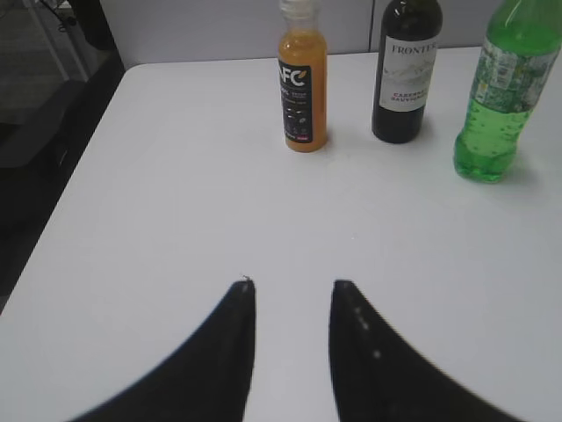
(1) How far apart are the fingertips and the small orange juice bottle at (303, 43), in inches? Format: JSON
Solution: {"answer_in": 14.3}
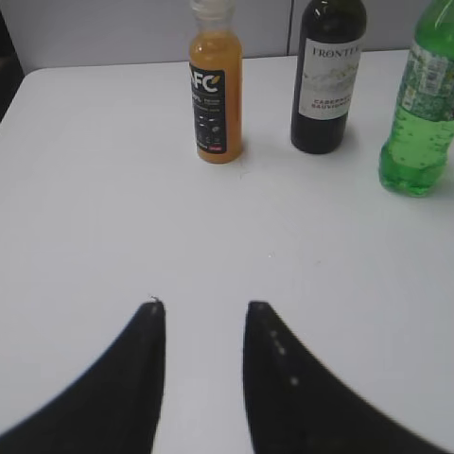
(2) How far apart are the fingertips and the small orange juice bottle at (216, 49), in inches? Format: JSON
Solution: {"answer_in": 14.2}
